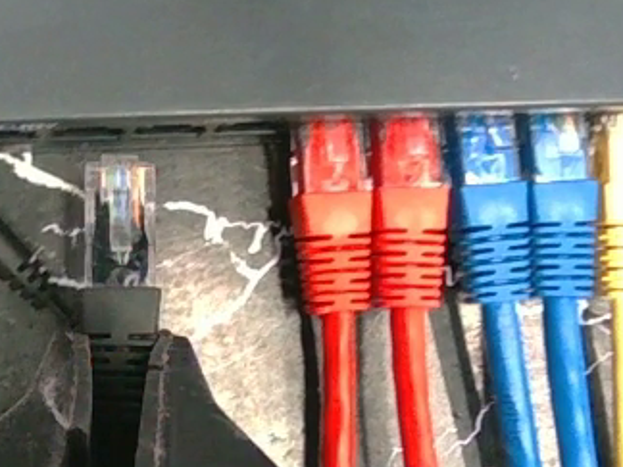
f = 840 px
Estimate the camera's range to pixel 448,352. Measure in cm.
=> 17.0
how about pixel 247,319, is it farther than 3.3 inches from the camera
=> Yes
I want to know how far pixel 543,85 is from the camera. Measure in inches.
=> 6.1
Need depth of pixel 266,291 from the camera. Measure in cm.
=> 16.1
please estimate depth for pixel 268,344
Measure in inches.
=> 6.3
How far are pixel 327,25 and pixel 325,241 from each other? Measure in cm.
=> 3.7
